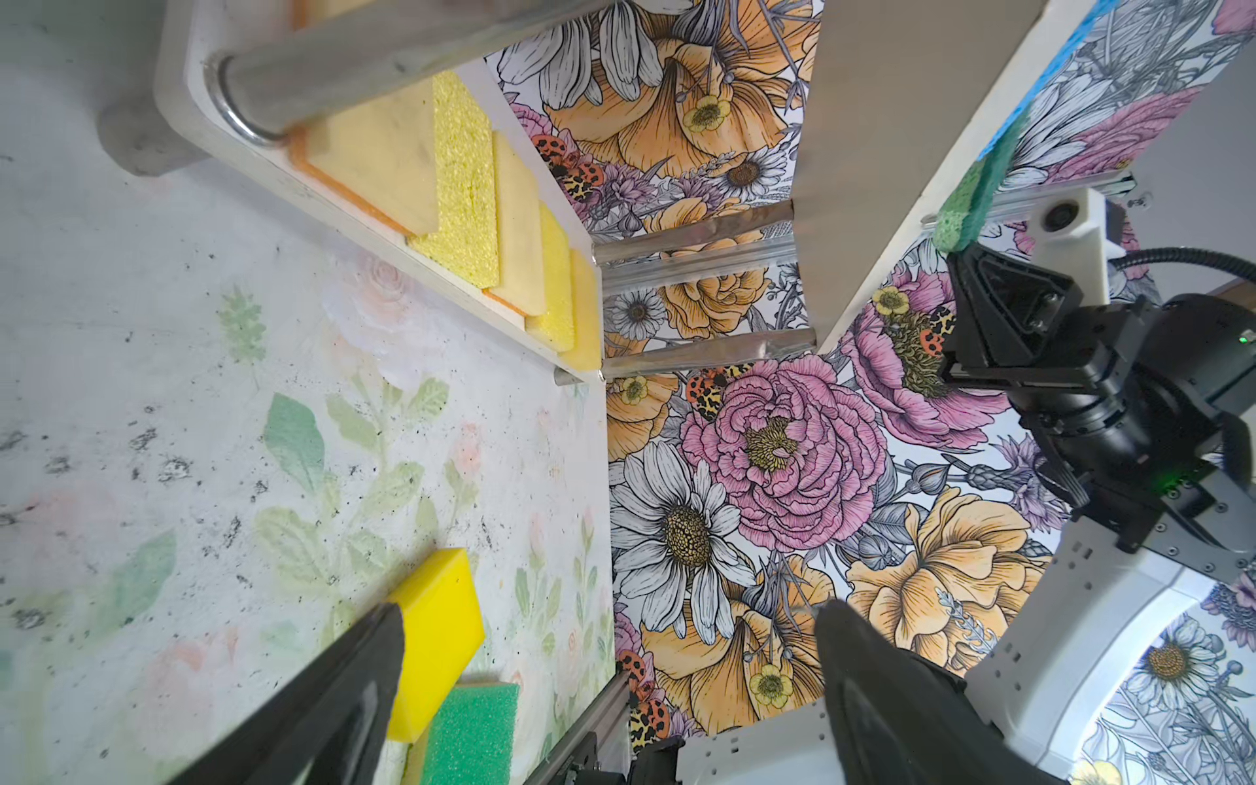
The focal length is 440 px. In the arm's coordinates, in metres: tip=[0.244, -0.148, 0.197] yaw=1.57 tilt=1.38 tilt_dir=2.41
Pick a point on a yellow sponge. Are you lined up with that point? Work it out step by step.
Yellow sponge: at (438, 600)
Going straight down, the gripper lands at: (42, 603)
Gap right in the picture ≈ 0.176 m
Gap up in the picture ≈ -0.013 m
Picture right, in the arm's axes = (cos(yaw), sin(yaw)) = (cos(1.57), sin(1.57)) = (0.001, 1.000)
Picture up, in the arm's axes = (-sin(yaw), cos(yaw)) = (-1.000, 0.001)
Move = gap right × picture right + gap up × picture up = 0.176 × (0.001, 1.000) + (-0.013) × (-1.000, 0.001) = (0.013, 0.176) m
Target = tip + move = (0.244, -0.148) + (0.013, 0.176) = (0.257, 0.028) m
Distance to move = √(0.013² + 0.176²) = 0.176 m
Lined up (within 0.02 m)? 0.176 ≥ 0.02, so no
